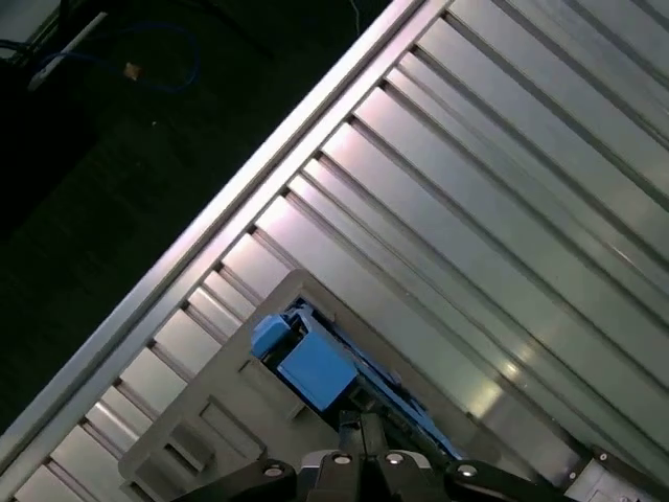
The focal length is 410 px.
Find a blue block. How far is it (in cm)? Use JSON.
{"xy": [317, 366], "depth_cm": 16.7}
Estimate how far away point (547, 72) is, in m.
0.34
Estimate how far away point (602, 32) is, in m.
0.34
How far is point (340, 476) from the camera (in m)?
0.10
